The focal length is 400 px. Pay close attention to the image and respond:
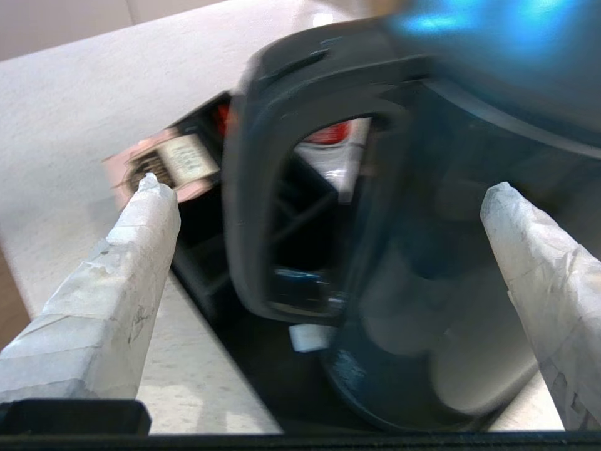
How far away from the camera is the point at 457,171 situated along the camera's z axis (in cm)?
12.7

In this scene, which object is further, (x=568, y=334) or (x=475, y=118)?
(x=475, y=118)

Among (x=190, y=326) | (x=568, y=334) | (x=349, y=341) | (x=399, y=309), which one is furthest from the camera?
(x=190, y=326)

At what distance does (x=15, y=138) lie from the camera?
46.0 centimetres

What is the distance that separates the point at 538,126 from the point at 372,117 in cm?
4.8

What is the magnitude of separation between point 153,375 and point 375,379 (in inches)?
6.54

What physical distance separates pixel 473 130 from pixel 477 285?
2.73 inches

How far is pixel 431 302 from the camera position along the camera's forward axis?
0.564 ft

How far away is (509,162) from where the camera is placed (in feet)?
0.39

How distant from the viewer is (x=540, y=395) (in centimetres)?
29.9

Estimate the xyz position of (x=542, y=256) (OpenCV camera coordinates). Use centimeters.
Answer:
(5.6, 0.7, 9.2)

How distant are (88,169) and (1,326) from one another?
39.13 inches

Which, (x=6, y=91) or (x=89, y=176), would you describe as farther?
(x=6, y=91)

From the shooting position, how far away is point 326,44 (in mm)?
127

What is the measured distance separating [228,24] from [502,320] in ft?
2.10

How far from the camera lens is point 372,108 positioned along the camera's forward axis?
0.12 meters

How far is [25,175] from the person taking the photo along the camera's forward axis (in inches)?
16.63

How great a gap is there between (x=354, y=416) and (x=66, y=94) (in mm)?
516

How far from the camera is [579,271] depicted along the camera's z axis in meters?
0.09

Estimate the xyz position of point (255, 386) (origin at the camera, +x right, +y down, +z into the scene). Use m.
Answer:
(-0.033, 0.119, 0.294)

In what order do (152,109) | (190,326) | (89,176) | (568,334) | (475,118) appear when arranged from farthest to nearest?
(152,109)
(89,176)
(190,326)
(475,118)
(568,334)

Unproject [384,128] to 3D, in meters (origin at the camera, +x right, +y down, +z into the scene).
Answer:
(0.027, -0.032, 0.131)

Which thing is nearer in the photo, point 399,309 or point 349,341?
point 399,309
